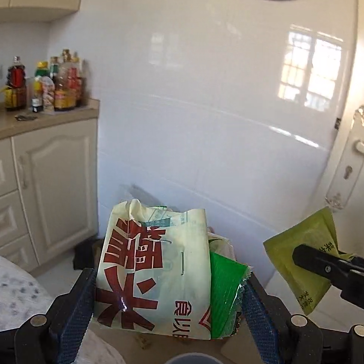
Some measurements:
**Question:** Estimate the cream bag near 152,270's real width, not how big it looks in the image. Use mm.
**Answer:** Something like 58 mm.

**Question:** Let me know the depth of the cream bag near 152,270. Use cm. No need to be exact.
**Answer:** About 12 cm.

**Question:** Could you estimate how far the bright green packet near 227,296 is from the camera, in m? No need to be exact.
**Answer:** It's 0.11 m away.

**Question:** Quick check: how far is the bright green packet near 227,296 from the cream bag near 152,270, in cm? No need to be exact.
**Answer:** They're about 4 cm apart.

